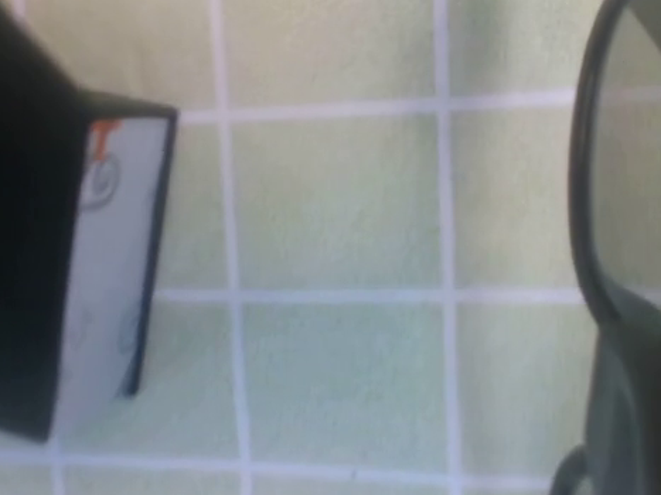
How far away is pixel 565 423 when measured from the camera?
0.187 m

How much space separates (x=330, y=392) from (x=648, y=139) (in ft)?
0.296

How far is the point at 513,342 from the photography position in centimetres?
18.8

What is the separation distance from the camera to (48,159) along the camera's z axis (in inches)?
6.60

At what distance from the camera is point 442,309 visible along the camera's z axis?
192mm

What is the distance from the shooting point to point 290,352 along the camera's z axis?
203mm

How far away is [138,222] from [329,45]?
0.059m

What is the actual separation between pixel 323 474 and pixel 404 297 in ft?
0.157

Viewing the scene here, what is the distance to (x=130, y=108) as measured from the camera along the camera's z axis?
7.37 inches

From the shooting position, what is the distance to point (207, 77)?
0.200 meters

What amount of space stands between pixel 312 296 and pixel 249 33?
6.2cm

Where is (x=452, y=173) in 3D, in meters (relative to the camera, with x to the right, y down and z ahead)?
(0.027, -0.016, 0.187)

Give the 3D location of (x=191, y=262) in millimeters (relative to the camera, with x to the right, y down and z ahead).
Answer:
(-33, 4, 207)

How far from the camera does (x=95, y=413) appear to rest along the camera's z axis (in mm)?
201

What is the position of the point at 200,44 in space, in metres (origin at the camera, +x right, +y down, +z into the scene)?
(-0.030, -0.047, 0.200)

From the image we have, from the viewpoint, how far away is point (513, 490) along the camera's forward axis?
0.632 ft

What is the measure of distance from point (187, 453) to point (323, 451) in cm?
3.5

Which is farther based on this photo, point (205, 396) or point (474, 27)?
point (205, 396)

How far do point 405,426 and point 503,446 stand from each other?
22 millimetres

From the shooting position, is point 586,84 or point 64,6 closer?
point 586,84
